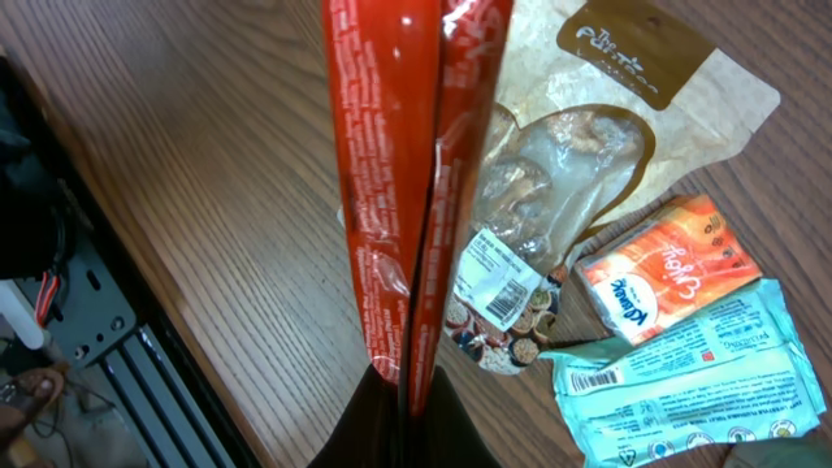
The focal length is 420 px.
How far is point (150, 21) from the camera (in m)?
0.319
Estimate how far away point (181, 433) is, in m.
0.297
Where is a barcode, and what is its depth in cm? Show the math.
Location: (501, 289)
Edges: (495, 315), (523, 287)
Size in pixels = √((523 − 495)² + (315 − 287)²) = 40 px
Real size ≈ 2.2 cm
Depth = focal length × real size ÷ size in pixels = 420 × 2.2 ÷ 40 = 23.1 cm
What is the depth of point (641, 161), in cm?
22.7
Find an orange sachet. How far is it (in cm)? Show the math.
Location: (670, 265)
Edges: (600, 316), (729, 229)
Size in pixels = √((729 − 600)² + (316 − 229)²) = 156 px
Real size ≈ 7.9 cm
Depth = focal length × real size ÷ size in pixels = 420 × 7.9 ÷ 156 = 21.3 cm
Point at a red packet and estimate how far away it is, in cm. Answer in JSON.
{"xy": [406, 195], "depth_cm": 7.4}
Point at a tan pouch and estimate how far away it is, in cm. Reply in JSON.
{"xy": [624, 104], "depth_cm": 22.0}
